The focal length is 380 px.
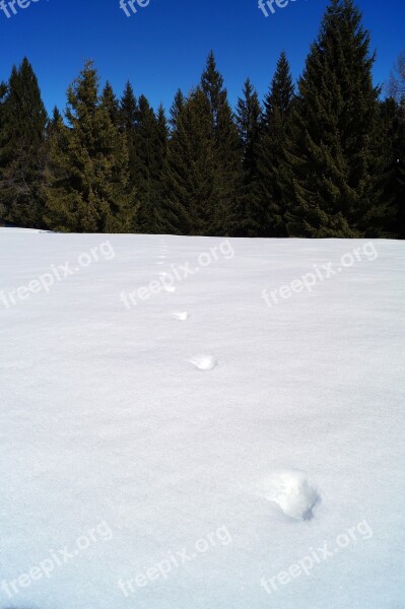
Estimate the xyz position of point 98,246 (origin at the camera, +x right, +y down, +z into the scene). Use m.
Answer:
(-1.37, -0.77, 5.05)

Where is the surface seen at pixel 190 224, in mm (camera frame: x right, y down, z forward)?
(-516, -3374, 16188)

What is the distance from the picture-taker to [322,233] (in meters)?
12.0

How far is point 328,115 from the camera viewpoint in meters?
12.1

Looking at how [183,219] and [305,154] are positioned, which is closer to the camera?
[305,154]

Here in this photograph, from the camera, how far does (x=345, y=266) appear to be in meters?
3.27

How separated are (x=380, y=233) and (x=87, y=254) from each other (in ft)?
35.2

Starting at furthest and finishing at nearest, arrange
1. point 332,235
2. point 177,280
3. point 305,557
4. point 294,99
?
point 294,99, point 332,235, point 177,280, point 305,557

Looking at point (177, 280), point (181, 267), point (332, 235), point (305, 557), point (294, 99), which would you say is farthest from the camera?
point (294, 99)

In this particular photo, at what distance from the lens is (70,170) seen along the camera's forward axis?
1456cm

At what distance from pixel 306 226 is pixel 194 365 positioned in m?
11.8

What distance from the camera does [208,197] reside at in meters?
16.6

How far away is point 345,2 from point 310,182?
5.67 meters

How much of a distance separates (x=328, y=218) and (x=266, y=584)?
12.5m

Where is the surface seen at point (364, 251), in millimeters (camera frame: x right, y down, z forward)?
(1796, -589, 4227)

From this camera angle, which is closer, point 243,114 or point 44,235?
point 44,235

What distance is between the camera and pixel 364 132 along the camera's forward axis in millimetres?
12016

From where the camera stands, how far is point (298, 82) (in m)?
13.7

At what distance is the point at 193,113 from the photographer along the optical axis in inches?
641

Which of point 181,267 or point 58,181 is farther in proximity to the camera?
point 58,181

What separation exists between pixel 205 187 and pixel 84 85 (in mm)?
6006

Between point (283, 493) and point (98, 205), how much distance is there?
15.3 metres

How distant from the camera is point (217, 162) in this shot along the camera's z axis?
1853 cm
